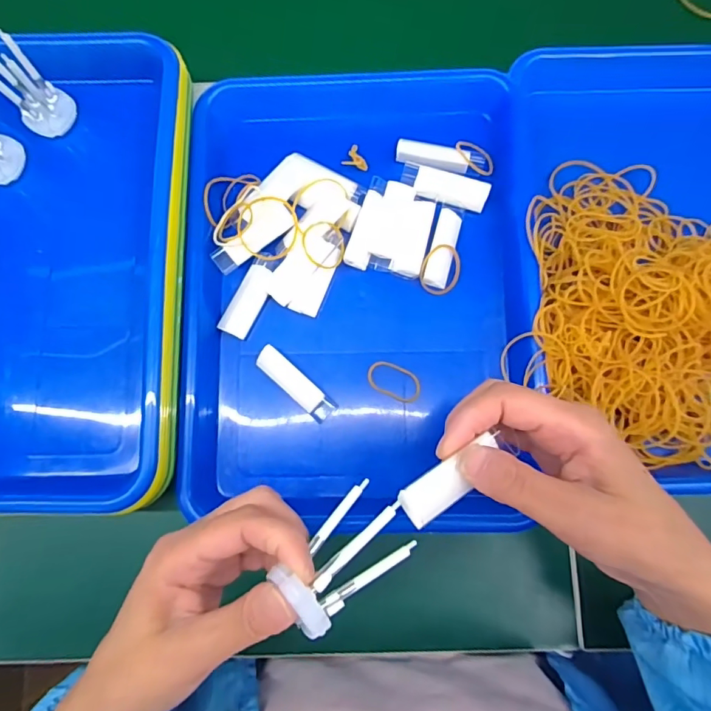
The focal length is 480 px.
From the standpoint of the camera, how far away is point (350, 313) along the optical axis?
0.358 meters

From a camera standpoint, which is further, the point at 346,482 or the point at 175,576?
the point at 346,482

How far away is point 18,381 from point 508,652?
0.469 m

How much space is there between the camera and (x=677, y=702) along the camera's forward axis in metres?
0.265

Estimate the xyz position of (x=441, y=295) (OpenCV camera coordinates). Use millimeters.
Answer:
(64, -45, 357)

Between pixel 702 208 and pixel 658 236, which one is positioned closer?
pixel 658 236

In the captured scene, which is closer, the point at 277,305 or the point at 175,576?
the point at 175,576

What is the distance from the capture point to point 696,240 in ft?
1.146

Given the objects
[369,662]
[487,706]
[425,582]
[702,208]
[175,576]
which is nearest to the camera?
[175,576]

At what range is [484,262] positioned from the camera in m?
0.359

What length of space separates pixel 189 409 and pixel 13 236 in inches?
9.82

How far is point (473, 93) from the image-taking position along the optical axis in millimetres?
363

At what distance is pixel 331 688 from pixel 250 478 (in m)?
0.138

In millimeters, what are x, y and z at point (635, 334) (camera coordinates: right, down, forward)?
(187, -14, 319)

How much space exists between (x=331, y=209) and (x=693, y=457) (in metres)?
0.305

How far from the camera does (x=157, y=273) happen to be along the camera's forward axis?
31.2 centimetres

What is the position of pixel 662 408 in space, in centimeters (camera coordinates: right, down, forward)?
(20.5, 3.5, 31.9)

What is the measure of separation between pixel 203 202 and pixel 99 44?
0.423ft

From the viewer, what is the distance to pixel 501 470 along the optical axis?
217 millimetres

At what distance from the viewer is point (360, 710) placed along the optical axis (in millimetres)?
259

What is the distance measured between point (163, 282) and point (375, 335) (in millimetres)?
151

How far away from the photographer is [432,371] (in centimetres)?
34.9

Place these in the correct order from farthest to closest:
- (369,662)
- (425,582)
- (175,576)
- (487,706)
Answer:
(425,582) → (369,662) → (487,706) → (175,576)
